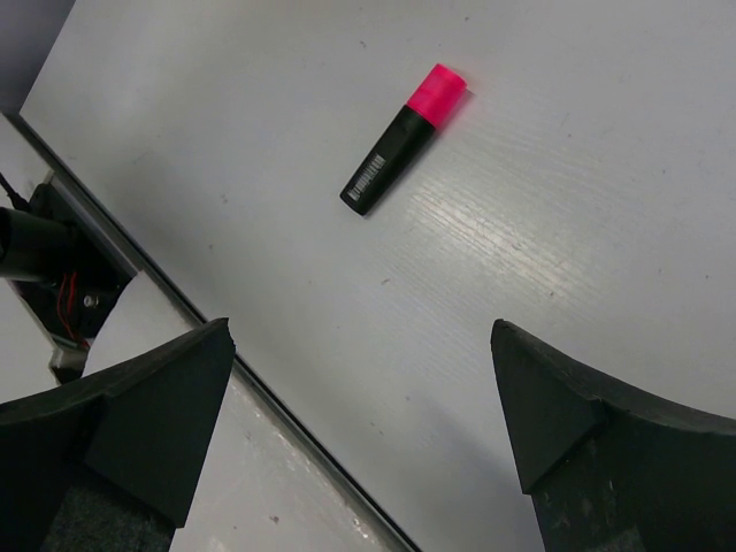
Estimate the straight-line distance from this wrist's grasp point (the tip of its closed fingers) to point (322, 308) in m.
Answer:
0.16

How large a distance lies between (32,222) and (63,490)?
0.42 meters

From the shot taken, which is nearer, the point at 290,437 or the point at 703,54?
the point at 703,54

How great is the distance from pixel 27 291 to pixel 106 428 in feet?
1.59

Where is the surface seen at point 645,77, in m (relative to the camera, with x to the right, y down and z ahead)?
(0.142, -0.103, 0.236)

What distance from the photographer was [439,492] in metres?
0.25

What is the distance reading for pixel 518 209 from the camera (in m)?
0.26

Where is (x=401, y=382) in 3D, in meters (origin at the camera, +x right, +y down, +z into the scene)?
(0.014, 0.066, 0.271)

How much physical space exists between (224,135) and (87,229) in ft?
0.57

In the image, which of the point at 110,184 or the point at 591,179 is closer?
the point at 591,179

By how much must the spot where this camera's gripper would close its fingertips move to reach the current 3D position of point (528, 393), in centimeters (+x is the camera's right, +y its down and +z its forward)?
(4.4, 1.1, -3.6)

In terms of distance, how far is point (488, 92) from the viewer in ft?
0.91

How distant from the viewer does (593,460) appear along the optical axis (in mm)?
79

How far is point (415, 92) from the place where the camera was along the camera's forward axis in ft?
0.93

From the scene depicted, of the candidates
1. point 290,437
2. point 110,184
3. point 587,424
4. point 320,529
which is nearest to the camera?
point 587,424

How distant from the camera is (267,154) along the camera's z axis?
352 millimetres

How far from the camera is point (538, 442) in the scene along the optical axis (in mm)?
106

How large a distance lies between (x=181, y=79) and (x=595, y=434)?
45.6 cm

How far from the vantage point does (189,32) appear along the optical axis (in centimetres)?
42.4

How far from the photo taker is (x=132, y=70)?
0.46 m

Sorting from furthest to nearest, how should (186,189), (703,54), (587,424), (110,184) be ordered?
(110,184)
(186,189)
(703,54)
(587,424)

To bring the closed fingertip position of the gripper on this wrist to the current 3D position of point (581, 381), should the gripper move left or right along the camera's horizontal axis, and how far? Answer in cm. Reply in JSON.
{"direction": "right", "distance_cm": 4.8}

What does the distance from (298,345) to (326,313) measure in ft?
0.10

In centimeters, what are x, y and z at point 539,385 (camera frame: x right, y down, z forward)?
(3.8, 2.7, 10.5)

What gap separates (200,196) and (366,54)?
17.8cm

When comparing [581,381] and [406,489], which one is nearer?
[581,381]

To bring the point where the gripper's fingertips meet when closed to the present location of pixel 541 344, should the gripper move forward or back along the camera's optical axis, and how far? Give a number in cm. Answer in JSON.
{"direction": "back", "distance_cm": 2.9}
